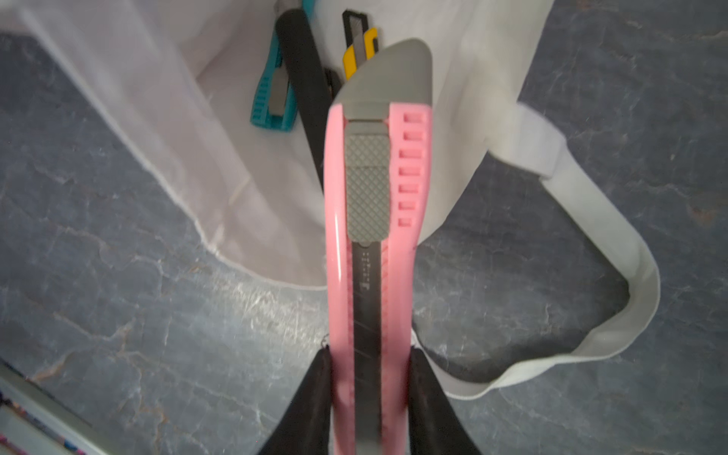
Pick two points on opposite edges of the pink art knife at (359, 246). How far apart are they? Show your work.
True size ≈ 2.8 cm
Endpoints: (326, 245), (415, 248)
Size in pixels = √((415 - 326)² + (248 - 245)²) = 89 px
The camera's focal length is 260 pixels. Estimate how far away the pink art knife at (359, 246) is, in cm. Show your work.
Distance from the camera = focal length · true size / size in pixels = 260 · 2.8 / 89 = 8.2 cm
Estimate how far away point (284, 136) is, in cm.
21.6
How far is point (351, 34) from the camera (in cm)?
20.8
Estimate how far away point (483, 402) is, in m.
0.20
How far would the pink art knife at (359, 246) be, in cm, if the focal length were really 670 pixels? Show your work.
Distance from the camera = focal length · true size / size in pixels = 670 · 2.8 / 89 = 21.1 cm
